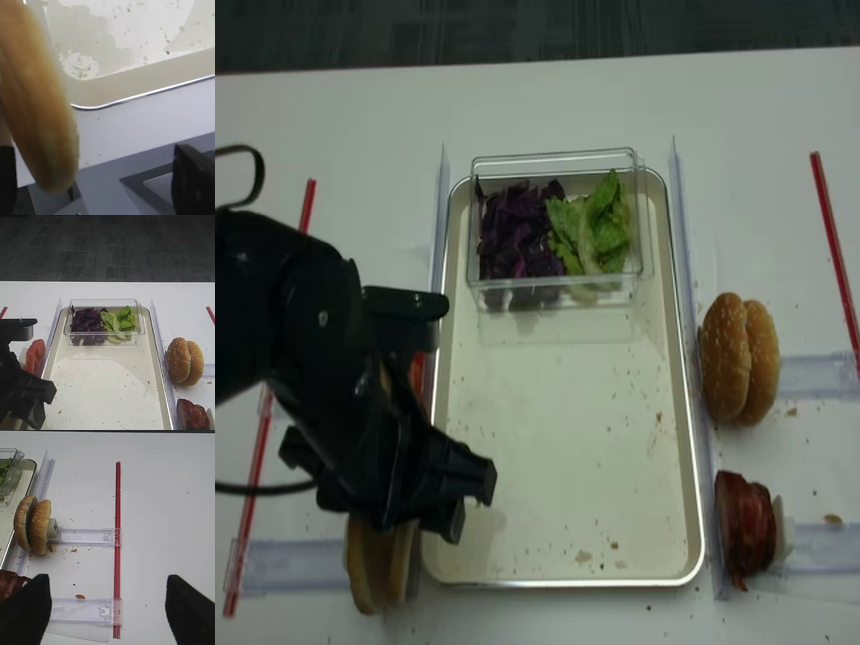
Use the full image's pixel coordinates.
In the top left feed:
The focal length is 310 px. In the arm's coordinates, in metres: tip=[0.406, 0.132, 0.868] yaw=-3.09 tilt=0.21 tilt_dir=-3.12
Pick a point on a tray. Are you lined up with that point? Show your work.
Tray: at (169, 79)
Going straight down, the gripper lands at: (66, 94)
Error right in the image ≈ 0.065 m
Error up in the image ≈ 0.008 m
Image right, in the arm's axes = (cos(yaw), sin(yaw)) = (cos(-3.09), sin(-3.09)) = (-0.999, -0.052)
Image up, in the arm's axes = (-sin(yaw), cos(yaw)) = (0.052, -0.999)
Move = error right * image right + error up * image up = 0.065 * (-0.999, -0.052) + 0.008 * (0.052, -0.999) = (-0.065, -0.011) m
Target = tip + move = (0.406, 0.132) + (-0.065, -0.011) = (0.341, 0.121) m
Distance to move = sqrt((-0.065)^2 + (-0.011)^2) = 0.066 m
Lined up (within 0.02 m)? 0.066 >= 0.02, so no
